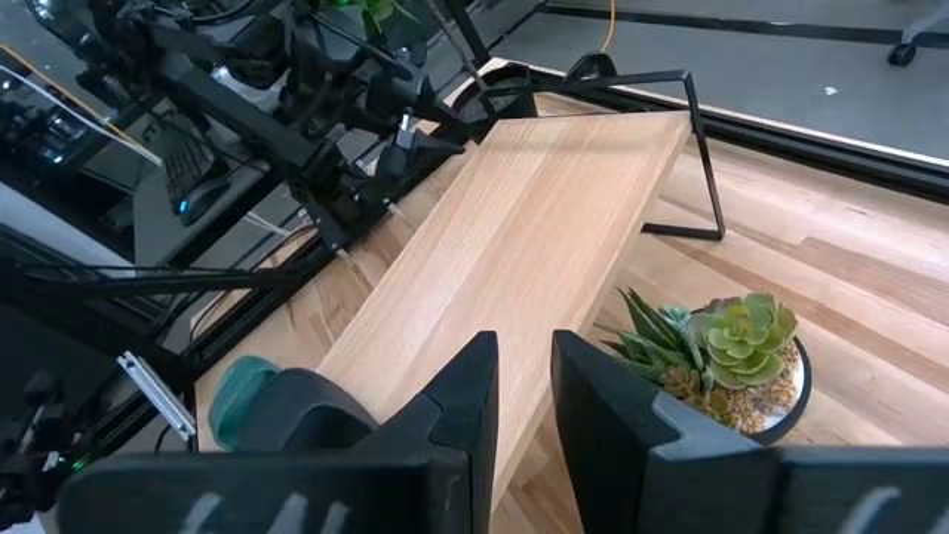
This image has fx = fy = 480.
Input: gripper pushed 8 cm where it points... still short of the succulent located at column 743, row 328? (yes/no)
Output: Yes
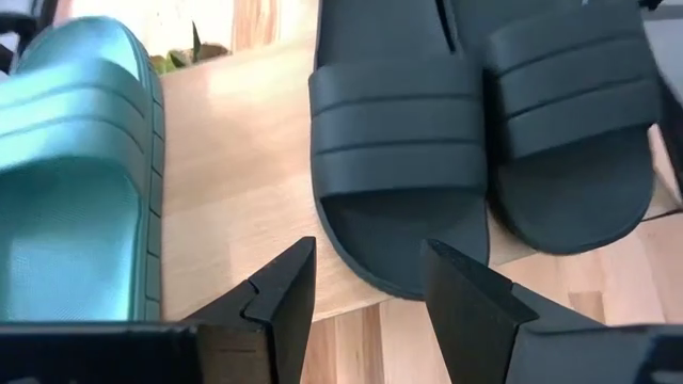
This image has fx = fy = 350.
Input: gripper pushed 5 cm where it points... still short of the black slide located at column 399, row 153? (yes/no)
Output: Yes
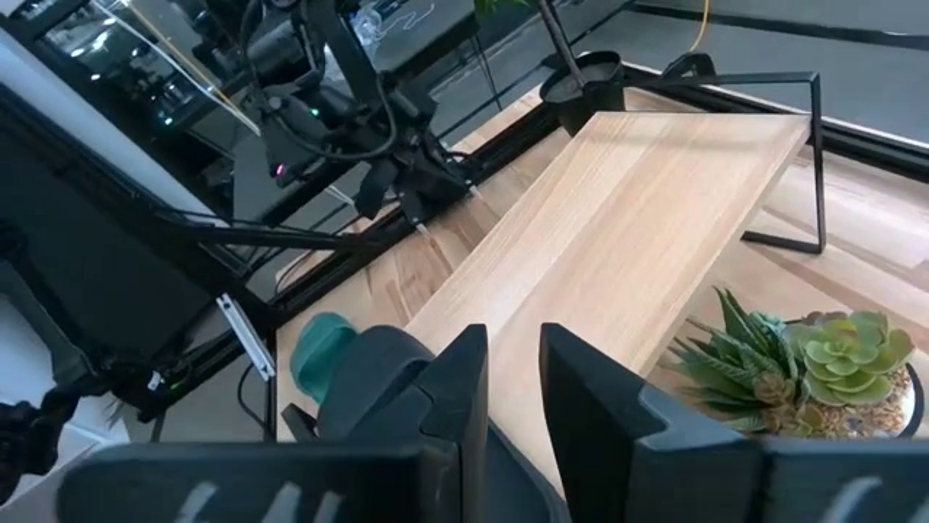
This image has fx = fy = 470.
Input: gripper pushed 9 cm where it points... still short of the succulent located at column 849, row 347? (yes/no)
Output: Yes
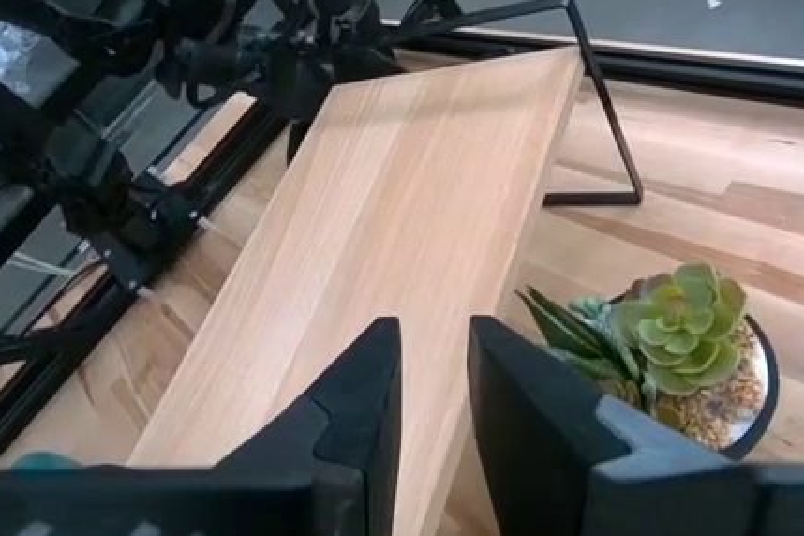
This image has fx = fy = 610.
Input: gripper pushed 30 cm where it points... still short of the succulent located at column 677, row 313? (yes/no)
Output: No
